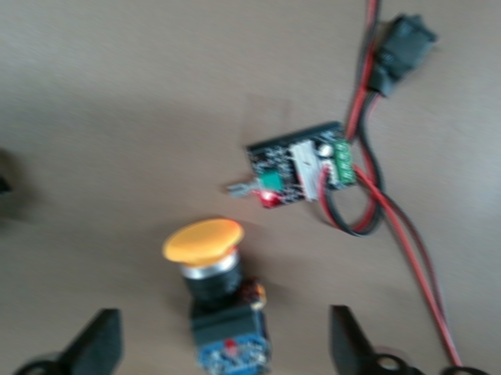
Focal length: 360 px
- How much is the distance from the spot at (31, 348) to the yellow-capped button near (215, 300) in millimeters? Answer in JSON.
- {"result_mm": 117}
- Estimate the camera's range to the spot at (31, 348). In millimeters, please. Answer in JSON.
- {"result_mm": 202}
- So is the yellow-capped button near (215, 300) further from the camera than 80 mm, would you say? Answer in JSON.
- {"result": true}
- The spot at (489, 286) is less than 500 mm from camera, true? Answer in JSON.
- {"result": true}
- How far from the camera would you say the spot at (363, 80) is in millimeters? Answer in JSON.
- {"result_mm": 182}
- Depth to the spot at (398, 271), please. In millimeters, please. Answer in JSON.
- {"result_mm": 203}
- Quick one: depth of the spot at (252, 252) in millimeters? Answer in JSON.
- {"result_mm": 199}
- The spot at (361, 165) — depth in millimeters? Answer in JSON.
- {"result_mm": 192}
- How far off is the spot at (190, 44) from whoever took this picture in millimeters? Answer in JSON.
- {"result_mm": 178}
